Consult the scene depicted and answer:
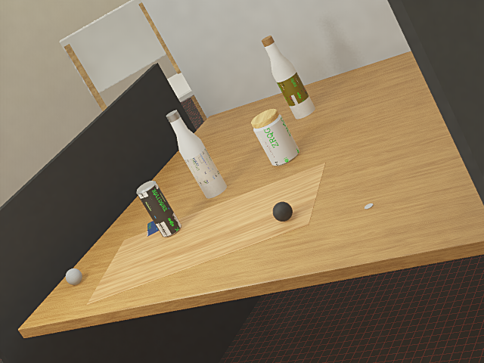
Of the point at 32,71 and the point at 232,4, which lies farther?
the point at 32,71

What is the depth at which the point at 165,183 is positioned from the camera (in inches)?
108.61

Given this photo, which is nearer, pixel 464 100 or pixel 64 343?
pixel 464 100

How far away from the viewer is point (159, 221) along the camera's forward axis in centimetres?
236.8

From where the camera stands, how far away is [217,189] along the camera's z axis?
2473mm

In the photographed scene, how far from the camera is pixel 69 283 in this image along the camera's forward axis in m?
2.406

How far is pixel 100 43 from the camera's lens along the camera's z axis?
4.457 m

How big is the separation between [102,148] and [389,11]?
88.4 centimetres

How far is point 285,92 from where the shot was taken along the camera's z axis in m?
2.655

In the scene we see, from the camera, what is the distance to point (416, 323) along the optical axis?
2.711m

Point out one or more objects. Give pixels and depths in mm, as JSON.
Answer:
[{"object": "ball", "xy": [73, 276], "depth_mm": 2393}]

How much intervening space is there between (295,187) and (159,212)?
1.093 feet

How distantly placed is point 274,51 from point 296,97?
0.448ft

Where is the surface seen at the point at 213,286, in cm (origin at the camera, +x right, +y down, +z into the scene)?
(-5.7, 21.3, 202.7)

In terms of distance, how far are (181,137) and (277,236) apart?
467 mm

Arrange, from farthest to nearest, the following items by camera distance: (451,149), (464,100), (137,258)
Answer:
(137,258) → (451,149) → (464,100)

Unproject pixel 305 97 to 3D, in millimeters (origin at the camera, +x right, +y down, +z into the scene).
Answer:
(168, -222, 2661)

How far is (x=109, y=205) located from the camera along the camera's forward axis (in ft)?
9.237
